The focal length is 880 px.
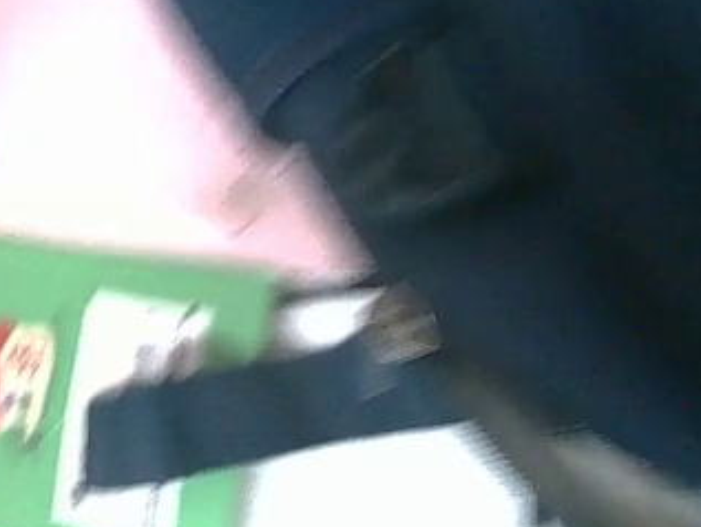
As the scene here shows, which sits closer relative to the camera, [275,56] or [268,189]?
[275,56]

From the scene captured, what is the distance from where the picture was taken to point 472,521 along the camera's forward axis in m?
0.20

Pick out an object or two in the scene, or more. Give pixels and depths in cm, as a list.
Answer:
- green book [47, 406]: 24.5 cm

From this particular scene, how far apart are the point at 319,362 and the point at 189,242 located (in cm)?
4.4

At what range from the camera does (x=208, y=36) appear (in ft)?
0.57

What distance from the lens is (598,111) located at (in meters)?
0.15

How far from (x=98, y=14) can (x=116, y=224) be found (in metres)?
0.06

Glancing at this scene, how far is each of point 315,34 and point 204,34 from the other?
0.090 ft

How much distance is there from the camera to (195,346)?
227 mm

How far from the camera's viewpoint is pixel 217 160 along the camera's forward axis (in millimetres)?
210

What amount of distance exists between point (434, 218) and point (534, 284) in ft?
0.07

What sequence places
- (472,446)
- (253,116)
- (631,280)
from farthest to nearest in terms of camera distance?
(472,446) > (253,116) > (631,280)

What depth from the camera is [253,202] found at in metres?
0.20

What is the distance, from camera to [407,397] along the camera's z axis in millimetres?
203

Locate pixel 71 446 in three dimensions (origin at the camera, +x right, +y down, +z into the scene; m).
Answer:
(-0.080, 0.052, 0.239)

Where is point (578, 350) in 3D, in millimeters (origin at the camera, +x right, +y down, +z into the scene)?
(37, 15, 149)

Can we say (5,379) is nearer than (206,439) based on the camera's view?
No

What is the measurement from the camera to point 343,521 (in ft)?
0.70
